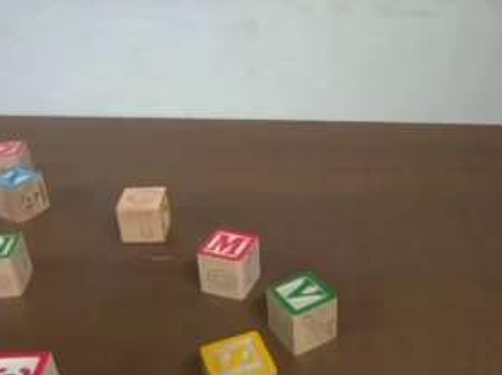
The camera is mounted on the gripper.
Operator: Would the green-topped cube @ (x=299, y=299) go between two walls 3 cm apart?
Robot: No
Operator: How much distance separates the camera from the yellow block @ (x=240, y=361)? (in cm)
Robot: 28.8 cm
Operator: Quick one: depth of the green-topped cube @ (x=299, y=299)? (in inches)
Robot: 12.9 in
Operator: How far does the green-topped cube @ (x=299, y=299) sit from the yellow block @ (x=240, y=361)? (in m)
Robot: 0.054 m
